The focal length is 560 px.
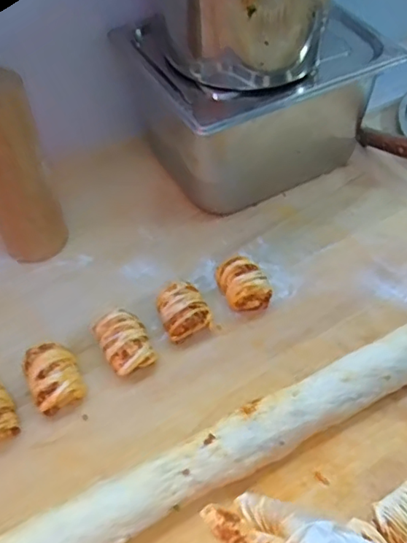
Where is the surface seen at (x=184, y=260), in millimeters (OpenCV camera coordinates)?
(-25, -16, 758)

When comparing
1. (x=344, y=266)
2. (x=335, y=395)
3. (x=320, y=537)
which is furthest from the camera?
(x=344, y=266)

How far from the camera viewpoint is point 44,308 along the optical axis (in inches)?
27.95

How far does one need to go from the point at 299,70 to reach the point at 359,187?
0.702 feet

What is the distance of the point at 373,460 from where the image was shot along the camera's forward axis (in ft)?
1.883

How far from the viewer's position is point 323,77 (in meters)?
0.743

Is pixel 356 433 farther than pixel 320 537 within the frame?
Yes

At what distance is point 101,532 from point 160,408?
139 mm

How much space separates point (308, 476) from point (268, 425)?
0.070 m

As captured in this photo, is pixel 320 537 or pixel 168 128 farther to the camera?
pixel 168 128

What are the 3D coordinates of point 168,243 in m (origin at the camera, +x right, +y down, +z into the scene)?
(-0.048, -0.039, 0.772)

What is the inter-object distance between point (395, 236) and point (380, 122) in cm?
28.7

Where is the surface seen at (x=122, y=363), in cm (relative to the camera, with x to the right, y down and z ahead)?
(-8.9, 10.1, 62.4)

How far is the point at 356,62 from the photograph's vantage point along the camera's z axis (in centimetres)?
74.4

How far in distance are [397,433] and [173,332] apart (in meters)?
0.267

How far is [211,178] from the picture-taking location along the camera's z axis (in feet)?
2.442

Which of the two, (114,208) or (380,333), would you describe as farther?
(114,208)

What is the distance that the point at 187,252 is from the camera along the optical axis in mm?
765

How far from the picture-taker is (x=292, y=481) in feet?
1.863

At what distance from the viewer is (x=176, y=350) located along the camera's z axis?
0.661m

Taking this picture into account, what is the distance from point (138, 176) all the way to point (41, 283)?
0.222 meters

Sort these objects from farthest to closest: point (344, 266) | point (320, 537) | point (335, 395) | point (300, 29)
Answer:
point (344, 266) > point (300, 29) > point (335, 395) > point (320, 537)

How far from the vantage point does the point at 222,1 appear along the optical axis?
635mm
